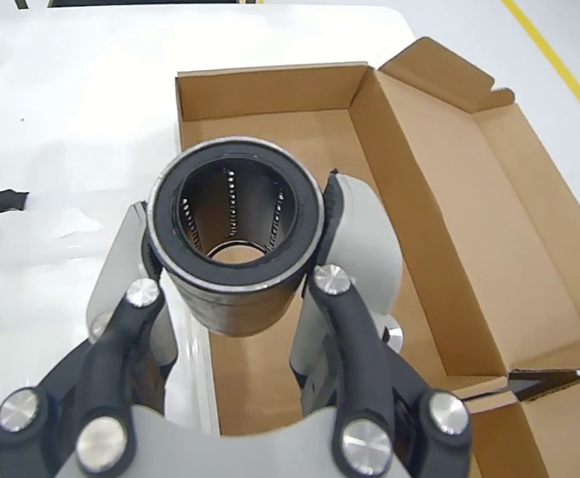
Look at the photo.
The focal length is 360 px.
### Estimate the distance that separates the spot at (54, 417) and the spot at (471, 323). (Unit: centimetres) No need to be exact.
30

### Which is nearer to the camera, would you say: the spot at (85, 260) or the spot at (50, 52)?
spot at (85, 260)

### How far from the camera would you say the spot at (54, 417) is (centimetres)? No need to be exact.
7

